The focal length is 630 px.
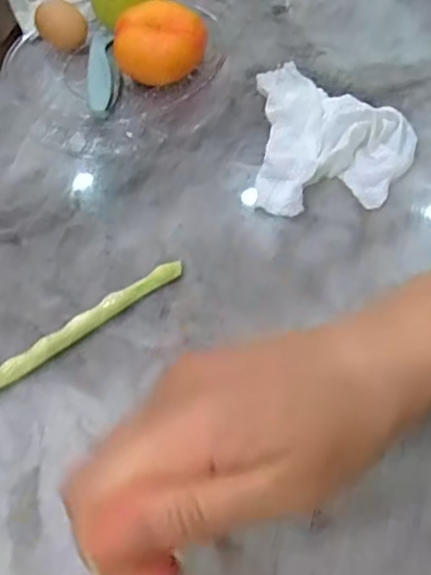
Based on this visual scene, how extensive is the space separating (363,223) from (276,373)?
22.0 centimetres

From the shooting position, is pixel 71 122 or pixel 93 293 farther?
pixel 71 122

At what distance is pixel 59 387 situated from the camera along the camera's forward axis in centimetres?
38.9

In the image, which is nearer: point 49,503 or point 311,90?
point 49,503

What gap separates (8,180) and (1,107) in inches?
3.22

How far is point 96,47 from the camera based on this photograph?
0.556 metres

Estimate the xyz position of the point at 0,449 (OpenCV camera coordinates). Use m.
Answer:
(-0.114, 0.083, 0.375)

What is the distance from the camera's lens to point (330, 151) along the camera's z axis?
17.34 inches

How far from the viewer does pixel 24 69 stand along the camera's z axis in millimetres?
548

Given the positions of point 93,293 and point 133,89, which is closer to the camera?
point 93,293

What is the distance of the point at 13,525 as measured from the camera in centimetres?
35.1

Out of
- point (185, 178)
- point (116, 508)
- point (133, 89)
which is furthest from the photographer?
point (133, 89)

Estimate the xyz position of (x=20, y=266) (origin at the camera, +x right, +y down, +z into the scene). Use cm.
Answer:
(-12.9, -1.7, 44.3)

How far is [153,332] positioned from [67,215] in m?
0.121

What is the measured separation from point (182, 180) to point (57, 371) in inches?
6.25

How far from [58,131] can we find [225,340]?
23.6 cm

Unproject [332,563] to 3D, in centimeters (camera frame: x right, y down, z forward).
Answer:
(5.5, 12.5, 31.3)

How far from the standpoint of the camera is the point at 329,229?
42.6 cm

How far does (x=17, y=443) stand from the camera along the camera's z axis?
0.376 meters

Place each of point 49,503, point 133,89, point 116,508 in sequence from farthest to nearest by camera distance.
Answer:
point 133,89 → point 49,503 → point 116,508

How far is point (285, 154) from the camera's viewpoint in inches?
18.01

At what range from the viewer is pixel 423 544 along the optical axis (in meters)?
0.312

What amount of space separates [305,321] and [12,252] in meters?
0.207
